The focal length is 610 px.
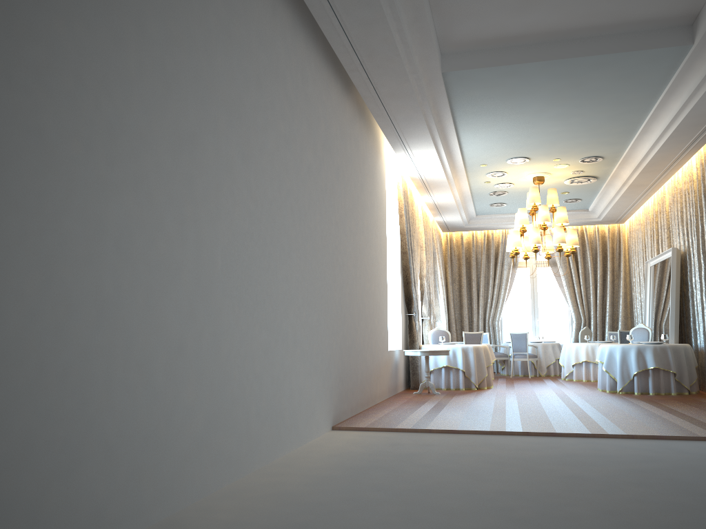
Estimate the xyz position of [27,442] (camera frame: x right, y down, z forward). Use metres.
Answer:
(-1.32, 0.73, 2.49)

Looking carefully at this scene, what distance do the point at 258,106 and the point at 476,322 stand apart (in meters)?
13.4

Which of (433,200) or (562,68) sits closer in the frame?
(562,68)

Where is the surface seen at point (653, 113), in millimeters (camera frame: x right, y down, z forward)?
(4486, -2251, 9134)

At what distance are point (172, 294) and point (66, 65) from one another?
138 centimetres

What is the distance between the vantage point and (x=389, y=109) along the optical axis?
8.31 meters

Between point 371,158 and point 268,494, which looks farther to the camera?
point 371,158

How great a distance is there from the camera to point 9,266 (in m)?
2.43

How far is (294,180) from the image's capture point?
583 centimetres

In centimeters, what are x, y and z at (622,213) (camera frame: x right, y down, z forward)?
(681, -128, 1546)

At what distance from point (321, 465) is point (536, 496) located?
1.74 metres

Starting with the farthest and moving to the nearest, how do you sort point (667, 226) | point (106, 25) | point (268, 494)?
point (667, 226) → point (268, 494) → point (106, 25)

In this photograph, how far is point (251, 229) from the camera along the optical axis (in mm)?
4790

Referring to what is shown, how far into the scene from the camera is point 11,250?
2.44m

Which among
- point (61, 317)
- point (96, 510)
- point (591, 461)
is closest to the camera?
point (61, 317)

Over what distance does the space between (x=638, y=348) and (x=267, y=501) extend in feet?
28.0

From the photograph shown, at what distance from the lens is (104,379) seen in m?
2.98

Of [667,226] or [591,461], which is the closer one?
[591,461]

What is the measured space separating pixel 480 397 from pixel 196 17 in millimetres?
7780

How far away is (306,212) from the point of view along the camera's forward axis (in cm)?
616

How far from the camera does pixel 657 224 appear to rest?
13635 mm

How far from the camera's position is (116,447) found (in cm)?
305

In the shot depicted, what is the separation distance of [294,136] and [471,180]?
7.90m
